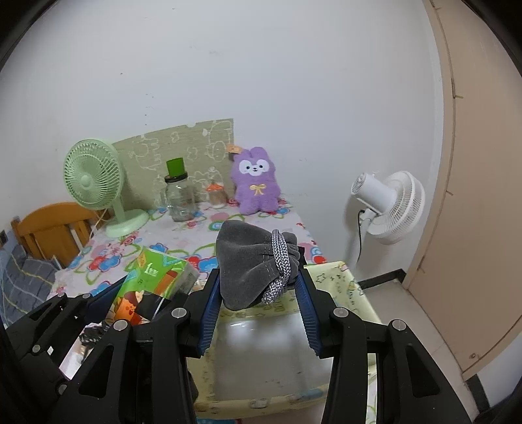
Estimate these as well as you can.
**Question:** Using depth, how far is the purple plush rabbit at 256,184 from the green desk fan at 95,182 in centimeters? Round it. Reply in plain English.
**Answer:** It comes to 47 cm.

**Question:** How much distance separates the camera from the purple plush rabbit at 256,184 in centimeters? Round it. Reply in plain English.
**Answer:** 58 cm, roughly.

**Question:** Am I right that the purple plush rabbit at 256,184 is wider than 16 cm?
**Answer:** no

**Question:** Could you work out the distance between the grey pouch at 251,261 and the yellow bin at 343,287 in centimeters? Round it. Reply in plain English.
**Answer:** Best guess: 17 cm.

